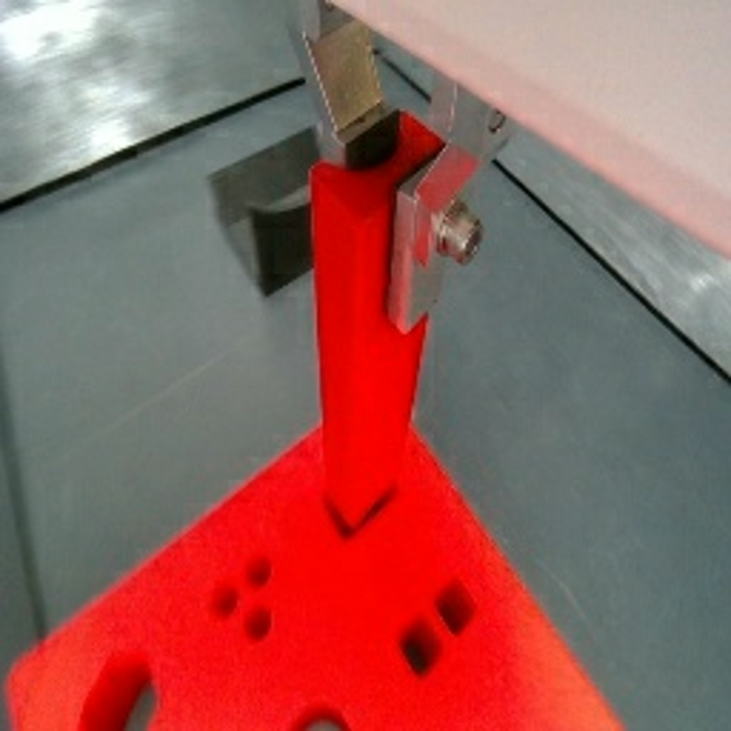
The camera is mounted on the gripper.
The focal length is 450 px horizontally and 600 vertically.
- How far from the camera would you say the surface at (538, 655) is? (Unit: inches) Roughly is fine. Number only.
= 9
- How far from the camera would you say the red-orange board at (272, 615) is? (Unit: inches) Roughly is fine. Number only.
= 9
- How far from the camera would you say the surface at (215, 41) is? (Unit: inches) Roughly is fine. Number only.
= 20
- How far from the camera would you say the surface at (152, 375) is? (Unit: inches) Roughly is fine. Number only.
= 14
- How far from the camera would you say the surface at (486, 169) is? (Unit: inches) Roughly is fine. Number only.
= 20
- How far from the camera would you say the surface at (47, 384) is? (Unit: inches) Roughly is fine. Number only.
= 14
